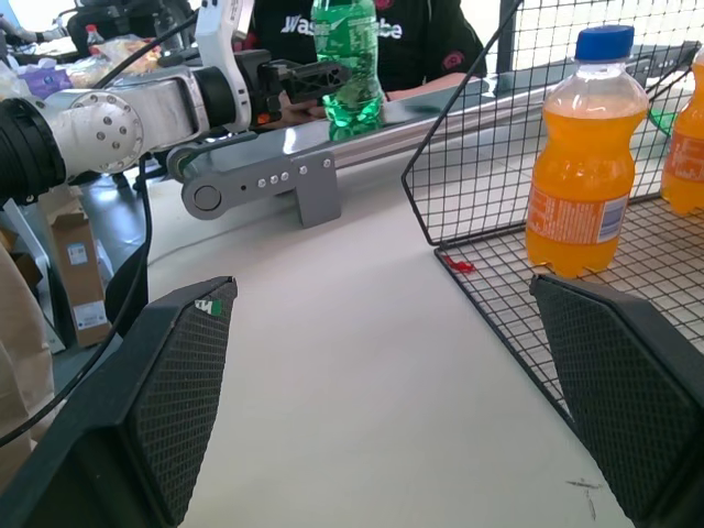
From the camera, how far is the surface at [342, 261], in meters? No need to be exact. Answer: 0.36 meters
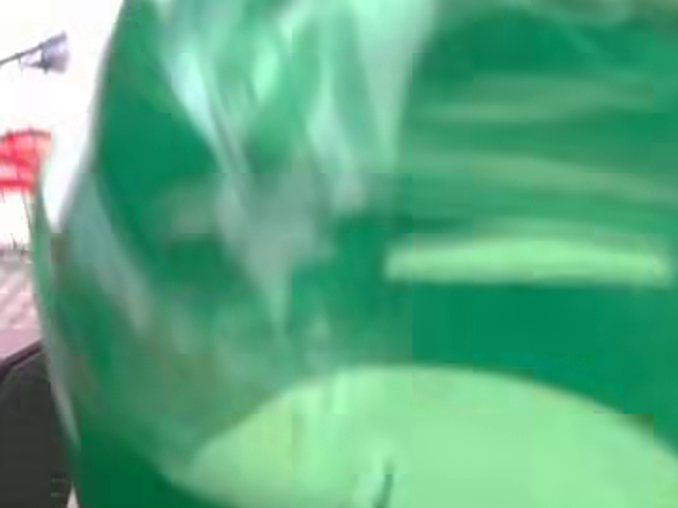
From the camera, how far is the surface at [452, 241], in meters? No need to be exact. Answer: 0.06 meters
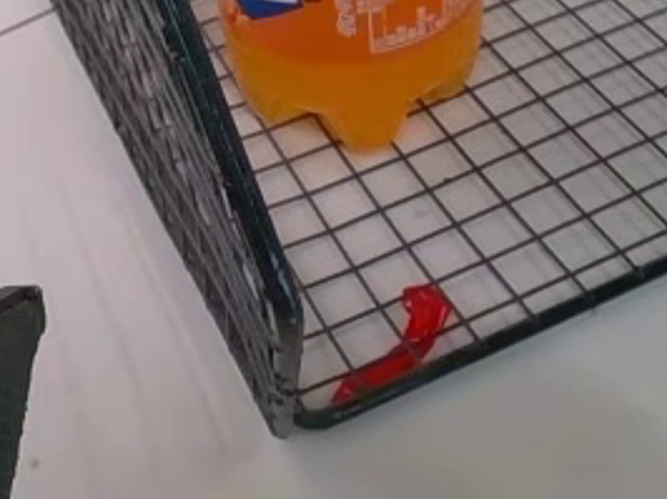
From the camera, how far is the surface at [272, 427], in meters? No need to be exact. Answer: 0.18 meters
